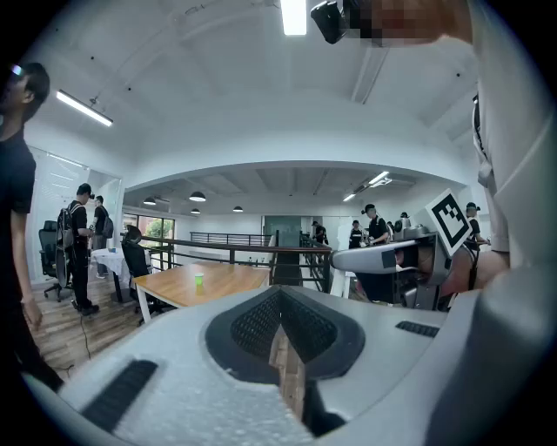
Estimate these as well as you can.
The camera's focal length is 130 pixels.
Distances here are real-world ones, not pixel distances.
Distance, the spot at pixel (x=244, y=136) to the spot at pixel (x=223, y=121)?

0.66 m

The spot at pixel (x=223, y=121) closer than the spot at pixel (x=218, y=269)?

nope

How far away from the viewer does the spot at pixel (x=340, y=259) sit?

0.16 m

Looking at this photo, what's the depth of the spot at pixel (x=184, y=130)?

2.03 m

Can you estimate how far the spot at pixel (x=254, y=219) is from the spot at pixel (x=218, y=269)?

6.02 m

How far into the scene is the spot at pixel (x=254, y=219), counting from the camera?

7.30 m

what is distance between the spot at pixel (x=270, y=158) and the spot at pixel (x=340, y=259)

1.83 m

